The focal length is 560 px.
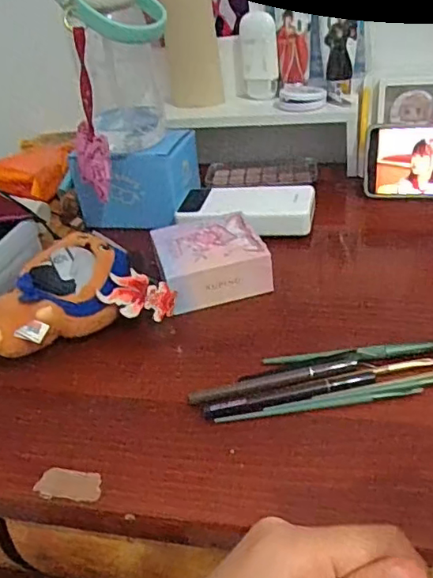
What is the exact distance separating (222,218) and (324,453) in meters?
0.271

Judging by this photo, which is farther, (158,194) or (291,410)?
(158,194)

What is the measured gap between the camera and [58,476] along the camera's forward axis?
0.367 m

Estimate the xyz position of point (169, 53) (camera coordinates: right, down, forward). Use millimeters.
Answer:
(-59, -297, 733)

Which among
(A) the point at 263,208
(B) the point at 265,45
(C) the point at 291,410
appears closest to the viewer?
(C) the point at 291,410

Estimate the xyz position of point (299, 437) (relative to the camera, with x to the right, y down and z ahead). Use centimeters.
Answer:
(5.7, 10.1, 37.5)

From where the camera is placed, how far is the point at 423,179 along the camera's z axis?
62.0 centimetres

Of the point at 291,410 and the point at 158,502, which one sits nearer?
the point at 158,502

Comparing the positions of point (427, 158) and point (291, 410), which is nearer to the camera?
point (291, 410)

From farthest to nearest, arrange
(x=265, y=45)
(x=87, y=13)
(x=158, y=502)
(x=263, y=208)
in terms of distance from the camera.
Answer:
(x=265, y=45), (x=263, y=208), (x=87, y=13), (x=158, y=502)

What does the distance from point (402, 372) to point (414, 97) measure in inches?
16.99

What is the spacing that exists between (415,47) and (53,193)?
0.472 m

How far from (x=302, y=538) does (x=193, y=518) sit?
0.541 ft

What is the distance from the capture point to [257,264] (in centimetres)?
49.5

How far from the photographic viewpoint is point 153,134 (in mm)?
614

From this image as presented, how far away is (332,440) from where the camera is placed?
371mm

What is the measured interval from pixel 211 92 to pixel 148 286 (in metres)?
0.383

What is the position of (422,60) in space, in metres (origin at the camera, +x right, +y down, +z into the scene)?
(0.251, -0.277, 0.689)

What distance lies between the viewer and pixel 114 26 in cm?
52.9

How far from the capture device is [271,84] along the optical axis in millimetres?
723

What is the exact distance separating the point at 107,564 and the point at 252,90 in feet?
1.889

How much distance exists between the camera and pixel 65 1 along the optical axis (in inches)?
20.49

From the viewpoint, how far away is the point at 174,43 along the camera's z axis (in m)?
0.731
